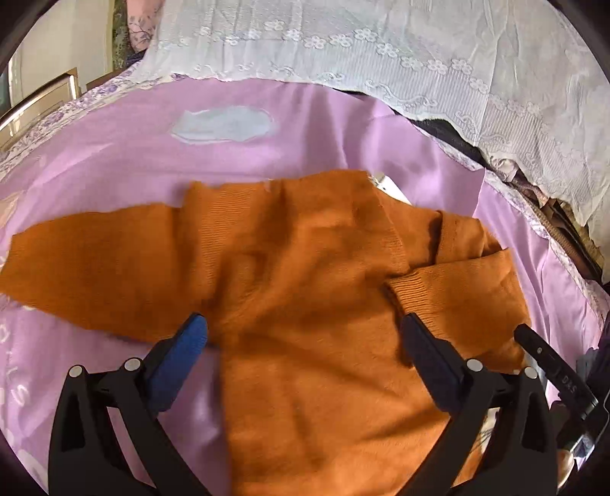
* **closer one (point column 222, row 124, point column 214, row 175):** point column 214, row 175
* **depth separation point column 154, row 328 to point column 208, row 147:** 115 mm
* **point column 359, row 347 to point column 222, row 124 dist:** 309 mm
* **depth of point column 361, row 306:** 137 mm
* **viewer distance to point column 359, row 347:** 122 mm
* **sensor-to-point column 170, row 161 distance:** 208 mm
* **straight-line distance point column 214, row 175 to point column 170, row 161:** 61 mm
